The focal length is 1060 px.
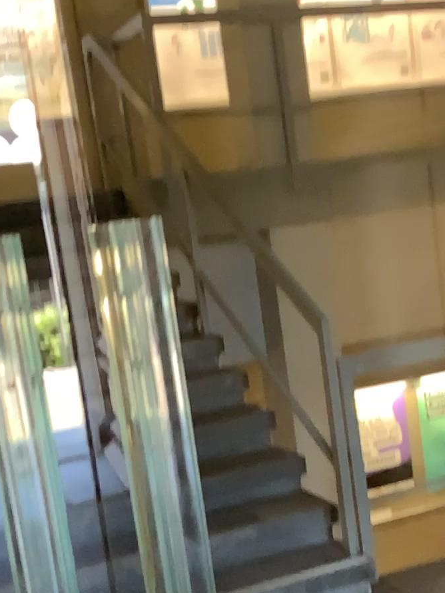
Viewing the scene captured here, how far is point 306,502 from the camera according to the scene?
4.35 metres

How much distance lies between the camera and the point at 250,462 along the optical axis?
4.61 m

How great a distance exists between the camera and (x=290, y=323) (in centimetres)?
403

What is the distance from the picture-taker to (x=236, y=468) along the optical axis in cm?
459

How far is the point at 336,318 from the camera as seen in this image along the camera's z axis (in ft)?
13.4

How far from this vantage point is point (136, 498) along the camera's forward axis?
1859 millimetres

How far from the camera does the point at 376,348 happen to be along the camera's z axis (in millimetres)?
4286
